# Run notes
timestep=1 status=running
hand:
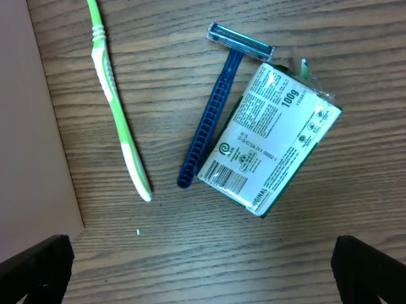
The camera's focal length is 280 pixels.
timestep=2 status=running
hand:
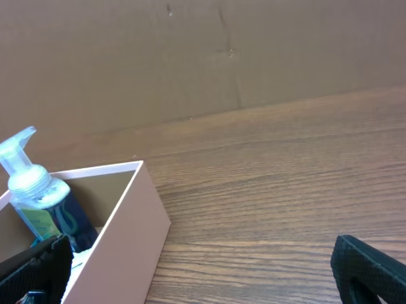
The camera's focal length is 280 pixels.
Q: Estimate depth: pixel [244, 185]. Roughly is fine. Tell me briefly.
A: I'd estimate 0.40 meters.
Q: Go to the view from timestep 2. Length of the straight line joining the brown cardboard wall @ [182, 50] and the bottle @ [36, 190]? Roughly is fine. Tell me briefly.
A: approx 0.41 meters
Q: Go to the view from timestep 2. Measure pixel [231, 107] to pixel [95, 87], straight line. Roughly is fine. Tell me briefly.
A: 0.33 meters or so.
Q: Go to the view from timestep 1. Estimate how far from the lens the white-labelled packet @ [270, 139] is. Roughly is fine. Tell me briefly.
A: About 0.17 meters from the camera.
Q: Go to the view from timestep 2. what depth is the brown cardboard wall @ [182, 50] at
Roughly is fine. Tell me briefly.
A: Looks like 0.59 meters.
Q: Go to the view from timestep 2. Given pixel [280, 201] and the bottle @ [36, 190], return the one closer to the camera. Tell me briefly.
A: The bottle @ [36, 190] is closer.
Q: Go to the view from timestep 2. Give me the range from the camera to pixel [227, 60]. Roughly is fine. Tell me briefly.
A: I'd estimate 0.58 meters.
